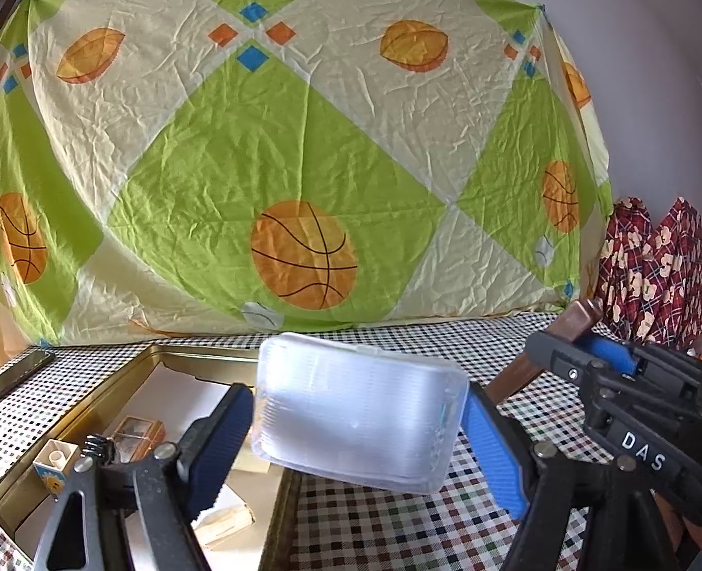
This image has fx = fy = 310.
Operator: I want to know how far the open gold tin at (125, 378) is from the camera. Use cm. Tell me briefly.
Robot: The depth of the open gold tin at (125, 378) is 25 cm.
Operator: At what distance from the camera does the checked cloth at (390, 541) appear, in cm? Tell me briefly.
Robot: The checked cloth at (390, 541) appears at a camera distance of 14 cm.
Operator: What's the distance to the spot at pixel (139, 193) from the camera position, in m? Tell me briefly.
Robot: The camera sees the spot at pixel (139, 193) at a depth of 0.35 m.
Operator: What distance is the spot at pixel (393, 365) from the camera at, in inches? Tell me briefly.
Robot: The distance between the lens and the spot at pixel (393, 365) is 4 in.
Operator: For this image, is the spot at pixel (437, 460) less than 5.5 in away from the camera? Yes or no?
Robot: Yes
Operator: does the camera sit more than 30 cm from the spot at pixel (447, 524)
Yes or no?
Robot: No
